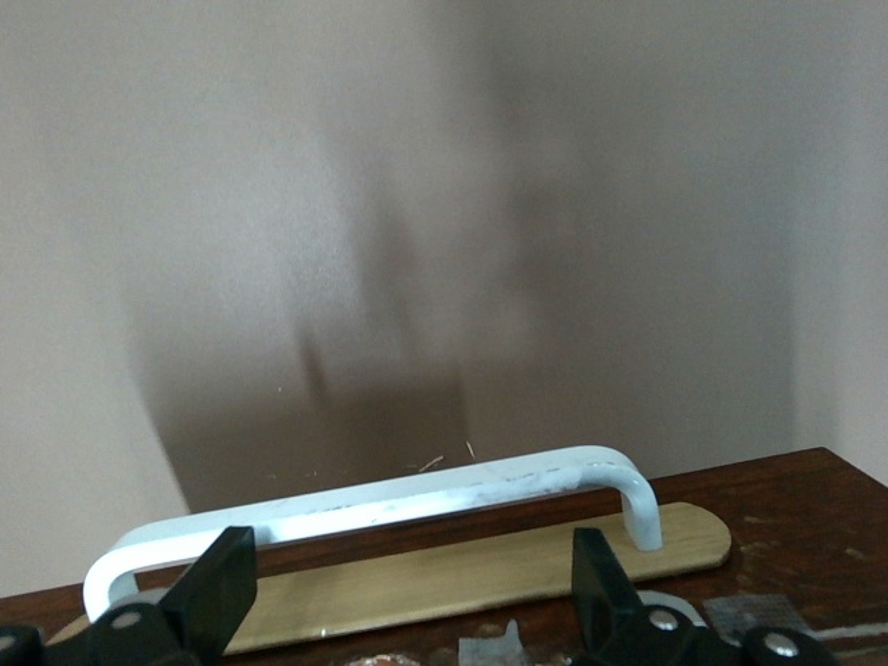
Input: For the next grasp on the smooth white handle, shift left or shift right?
Output: right
Input: on the wrist cam picture how far up or down is the smooth white handle from where the fingers aim
Output: up: 22 mm
Input: What's the camera depth reading for the smooth white handle?
Output: ~151 mm
